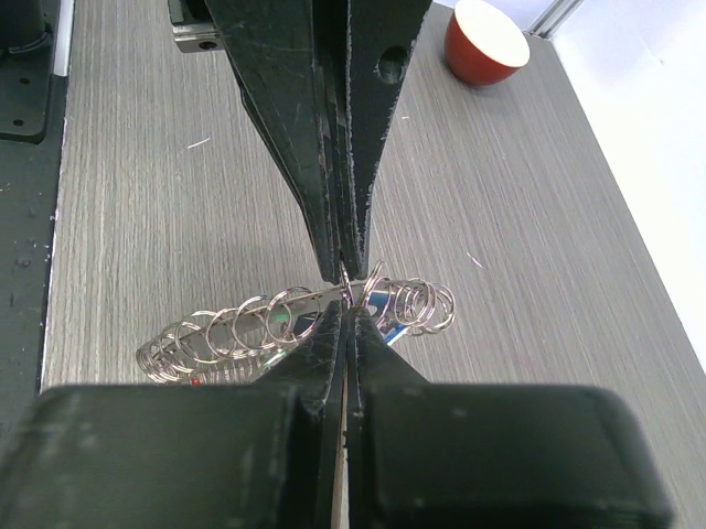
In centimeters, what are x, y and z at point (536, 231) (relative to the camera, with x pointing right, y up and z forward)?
(22.0, 3.9, 52.1)

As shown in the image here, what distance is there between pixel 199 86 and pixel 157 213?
0.468ft

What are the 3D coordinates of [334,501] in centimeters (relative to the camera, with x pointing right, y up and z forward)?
(-0.4, -4.2, 7.6)

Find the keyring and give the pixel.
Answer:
[237,314]

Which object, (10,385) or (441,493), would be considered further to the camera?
(10,385)

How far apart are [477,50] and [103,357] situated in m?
0.509

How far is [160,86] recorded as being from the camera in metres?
0.382

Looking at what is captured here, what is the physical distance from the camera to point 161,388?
0.035 meters

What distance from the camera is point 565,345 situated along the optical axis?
18.16 inches

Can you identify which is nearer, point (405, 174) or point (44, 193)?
point (44, 193)

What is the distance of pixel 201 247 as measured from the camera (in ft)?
1.104

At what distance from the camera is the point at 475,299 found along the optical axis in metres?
0.435

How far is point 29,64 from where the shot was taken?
13.11 inches

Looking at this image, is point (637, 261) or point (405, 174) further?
point (637, 261)

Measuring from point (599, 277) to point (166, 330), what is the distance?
498 millimetres

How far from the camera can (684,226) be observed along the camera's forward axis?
59.7 cm

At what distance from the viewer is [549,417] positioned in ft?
0.108

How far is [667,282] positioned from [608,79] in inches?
13.36
